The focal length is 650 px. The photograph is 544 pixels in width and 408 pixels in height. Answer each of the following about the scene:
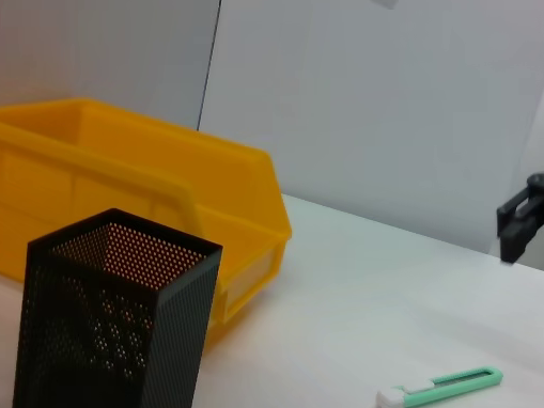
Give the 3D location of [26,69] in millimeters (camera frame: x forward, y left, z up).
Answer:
(505, 191, 105)

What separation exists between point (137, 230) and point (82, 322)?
74 mm

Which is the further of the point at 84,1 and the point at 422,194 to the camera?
the point at 422,194

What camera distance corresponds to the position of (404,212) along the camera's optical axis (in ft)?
2.710

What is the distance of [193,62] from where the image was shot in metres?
0.792

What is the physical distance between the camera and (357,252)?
2.296 feet

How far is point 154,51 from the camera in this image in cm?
69.0

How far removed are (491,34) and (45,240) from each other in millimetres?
600

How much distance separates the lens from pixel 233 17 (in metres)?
0.813

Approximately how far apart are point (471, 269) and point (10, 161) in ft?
1.614

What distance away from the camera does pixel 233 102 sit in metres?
0.841

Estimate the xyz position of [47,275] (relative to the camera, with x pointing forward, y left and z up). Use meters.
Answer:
(0.304, 0.105, -0.033)

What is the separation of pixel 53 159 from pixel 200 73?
1.340ft

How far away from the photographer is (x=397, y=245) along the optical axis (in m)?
0.748

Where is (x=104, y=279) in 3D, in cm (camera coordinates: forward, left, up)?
(29.4, 7.6, -3.4)

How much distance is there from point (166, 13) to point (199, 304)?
1.448ft

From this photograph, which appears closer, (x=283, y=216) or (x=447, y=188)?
(x=283, y=216)

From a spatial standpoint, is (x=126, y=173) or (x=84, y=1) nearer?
(x=126, y=173)

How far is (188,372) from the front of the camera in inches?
14.06

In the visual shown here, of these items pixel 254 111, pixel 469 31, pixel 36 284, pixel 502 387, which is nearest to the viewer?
pixel 36 284

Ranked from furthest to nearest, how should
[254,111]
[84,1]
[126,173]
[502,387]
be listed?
[254,111] > [84,1] > [502,387] > [126,173]

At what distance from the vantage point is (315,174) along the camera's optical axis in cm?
84.2

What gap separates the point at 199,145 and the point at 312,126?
0.312m
